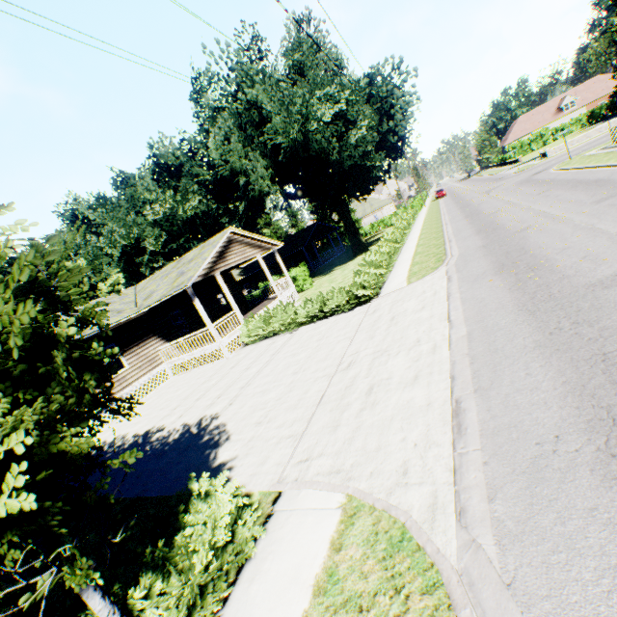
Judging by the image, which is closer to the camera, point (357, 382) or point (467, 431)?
point (467, 431)

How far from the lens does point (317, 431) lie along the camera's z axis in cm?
665

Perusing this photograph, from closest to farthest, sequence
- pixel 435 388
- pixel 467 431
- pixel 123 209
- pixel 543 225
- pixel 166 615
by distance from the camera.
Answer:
pixel 166 615 → pixel 467 431 → pixel 435 388 → pixel 543 225 → pixel 123 209

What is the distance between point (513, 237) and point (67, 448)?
51.5ft

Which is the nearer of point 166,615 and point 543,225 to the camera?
point 166,615

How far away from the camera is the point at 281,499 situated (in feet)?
17.0

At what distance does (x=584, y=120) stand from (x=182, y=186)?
71.0 metres

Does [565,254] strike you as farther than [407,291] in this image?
No

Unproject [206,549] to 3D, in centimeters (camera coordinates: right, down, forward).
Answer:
(-142, 336, 429)

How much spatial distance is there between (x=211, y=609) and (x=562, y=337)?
6.99 meters

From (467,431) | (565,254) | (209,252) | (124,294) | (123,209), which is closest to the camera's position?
(467,431)

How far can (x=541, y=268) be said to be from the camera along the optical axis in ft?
29.5

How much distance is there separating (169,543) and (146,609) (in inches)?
29.4

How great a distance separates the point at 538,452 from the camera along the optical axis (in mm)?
3941

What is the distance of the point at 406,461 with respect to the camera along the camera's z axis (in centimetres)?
477

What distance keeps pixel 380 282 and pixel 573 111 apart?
8354 centimetres

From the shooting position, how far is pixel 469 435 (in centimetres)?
470

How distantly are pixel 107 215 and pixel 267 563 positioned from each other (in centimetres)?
5111

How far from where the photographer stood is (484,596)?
2.90 meters

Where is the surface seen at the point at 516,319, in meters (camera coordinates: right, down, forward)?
(4.77, 0.25, 7.09)

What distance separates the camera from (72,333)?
3.09 metres

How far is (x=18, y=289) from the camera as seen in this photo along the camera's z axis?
2.34 m

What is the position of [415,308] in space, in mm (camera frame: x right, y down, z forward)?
(3693, -17, 10695)
